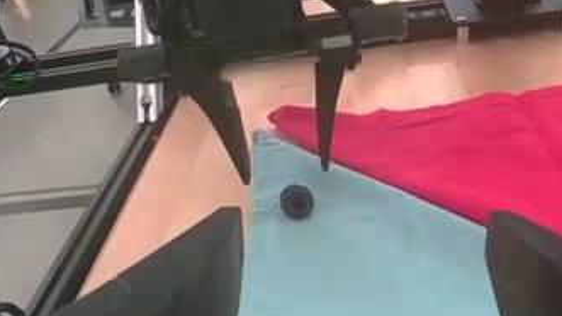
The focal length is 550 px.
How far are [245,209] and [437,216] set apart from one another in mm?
137

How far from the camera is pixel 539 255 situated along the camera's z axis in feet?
0.279

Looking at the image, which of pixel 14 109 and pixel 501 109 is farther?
pixel 14 109

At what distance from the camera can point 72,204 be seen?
208.2 centimetres

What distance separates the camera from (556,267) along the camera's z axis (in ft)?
0.263

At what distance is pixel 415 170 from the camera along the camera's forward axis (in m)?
0.387

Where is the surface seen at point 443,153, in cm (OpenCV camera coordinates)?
(12.0, -0.3, 39.8)

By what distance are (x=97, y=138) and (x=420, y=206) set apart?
7.657 feet

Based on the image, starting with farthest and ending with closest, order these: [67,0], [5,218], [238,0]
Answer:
[67,0], [5,218], [238,0]

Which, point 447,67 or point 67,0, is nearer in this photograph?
point 447,67

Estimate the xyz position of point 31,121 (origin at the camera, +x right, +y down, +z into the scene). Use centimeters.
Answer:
(-122.8, -18.2, 280.3)

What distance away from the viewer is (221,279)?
8.6cm

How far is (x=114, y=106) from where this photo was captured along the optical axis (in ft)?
9.060

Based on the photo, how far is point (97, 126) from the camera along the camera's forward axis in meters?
2.612

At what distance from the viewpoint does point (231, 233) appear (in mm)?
92

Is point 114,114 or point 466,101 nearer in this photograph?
point 466,101

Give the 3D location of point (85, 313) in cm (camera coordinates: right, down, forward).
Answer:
(-2.3, 1.8, 6.6)

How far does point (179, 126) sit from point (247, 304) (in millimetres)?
256

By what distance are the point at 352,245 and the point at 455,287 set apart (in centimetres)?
7.1

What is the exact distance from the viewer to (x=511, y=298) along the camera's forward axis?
9.5cm

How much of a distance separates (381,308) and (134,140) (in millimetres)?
313

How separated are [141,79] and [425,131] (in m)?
0.217

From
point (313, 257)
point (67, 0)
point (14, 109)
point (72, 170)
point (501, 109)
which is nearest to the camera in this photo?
point (313, 257)
